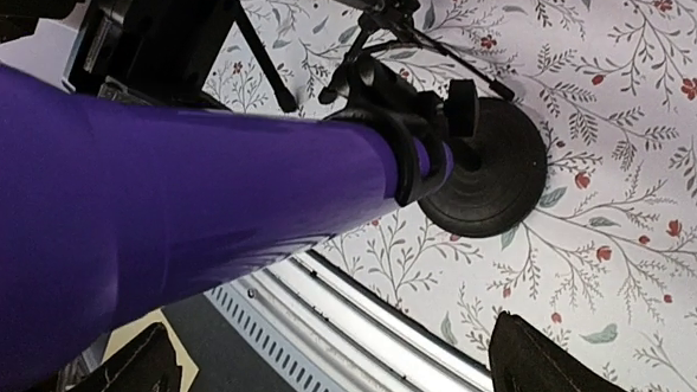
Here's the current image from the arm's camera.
how far sideways is the round stand at (495,185) from the tool tip
Answer:
Right: 123 millimetres
In the direction the fingers point, how far is the round stand at (495,185) ahead of the jaws?
Answer:
178 millimetres
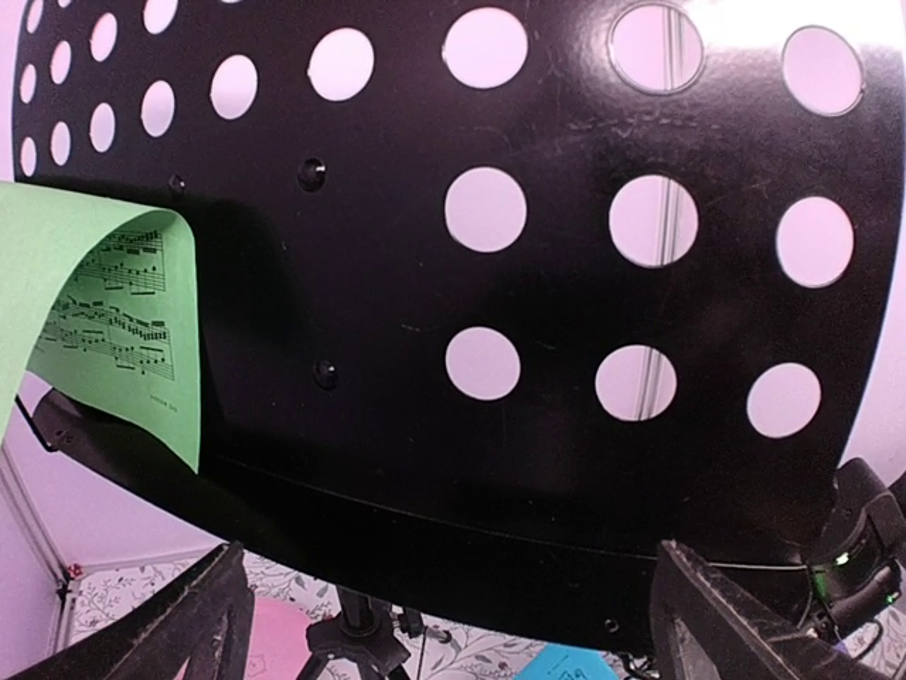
how far sideways is the green sheet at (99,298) from the tool tip
Answer:
Left: 169 millimetres
In the direction the fingers point, how far is the green sheet ahead of the jaws?
Answer:
116 millimetres
